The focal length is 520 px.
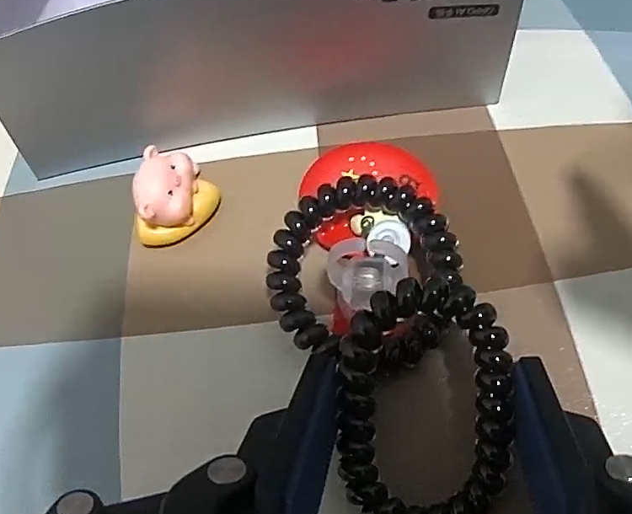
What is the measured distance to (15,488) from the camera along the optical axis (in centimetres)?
12.0

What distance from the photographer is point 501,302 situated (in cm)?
13.7

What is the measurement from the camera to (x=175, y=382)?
134 mm

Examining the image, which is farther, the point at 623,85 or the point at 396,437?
the point at 623,85

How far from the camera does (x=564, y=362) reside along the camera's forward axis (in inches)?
4.94

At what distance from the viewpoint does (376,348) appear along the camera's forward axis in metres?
0.113

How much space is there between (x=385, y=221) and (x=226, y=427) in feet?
0.221

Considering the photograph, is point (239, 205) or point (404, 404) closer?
point (404, 404)

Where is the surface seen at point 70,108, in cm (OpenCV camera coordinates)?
(-8.4, -4.7, 15.4)

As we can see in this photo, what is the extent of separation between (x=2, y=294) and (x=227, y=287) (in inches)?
3.27

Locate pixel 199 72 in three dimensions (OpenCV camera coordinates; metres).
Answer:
(-0.038, -0.056, 0.152)

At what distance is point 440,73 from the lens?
16.3 centimetres

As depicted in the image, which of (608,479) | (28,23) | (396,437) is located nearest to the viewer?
(608,479)

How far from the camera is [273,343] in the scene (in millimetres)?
138

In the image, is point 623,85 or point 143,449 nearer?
point 143,449

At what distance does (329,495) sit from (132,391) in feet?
0.196

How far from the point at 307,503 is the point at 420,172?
0.107 metres

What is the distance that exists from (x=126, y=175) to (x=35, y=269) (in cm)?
4.6

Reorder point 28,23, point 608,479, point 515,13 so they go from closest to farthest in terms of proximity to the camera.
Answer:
1. point 608,479
2. point 515,13
3. point 28,23

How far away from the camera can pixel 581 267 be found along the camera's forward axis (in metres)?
0.140

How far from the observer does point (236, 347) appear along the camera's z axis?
0.138 meters

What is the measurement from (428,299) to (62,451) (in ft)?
0.352

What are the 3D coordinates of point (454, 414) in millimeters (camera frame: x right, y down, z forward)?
(34, 40, 122)
